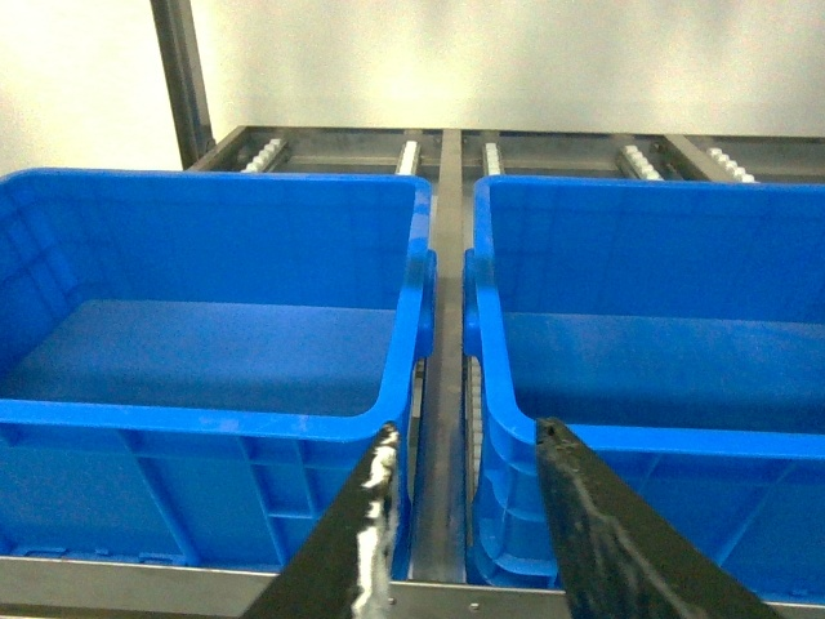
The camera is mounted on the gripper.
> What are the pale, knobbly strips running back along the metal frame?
They look like rows of small rollers on a rack or conveyor.
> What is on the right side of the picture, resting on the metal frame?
An empty blue plastic bin
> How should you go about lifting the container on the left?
Grip it firmly by its rim and keep it level as you lift.
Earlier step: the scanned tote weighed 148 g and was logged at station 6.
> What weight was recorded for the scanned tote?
148 g
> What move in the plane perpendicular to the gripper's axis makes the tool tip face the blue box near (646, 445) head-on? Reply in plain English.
Move the gripper 9.5 cm right and 10.2 cm down.
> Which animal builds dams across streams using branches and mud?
The beaver
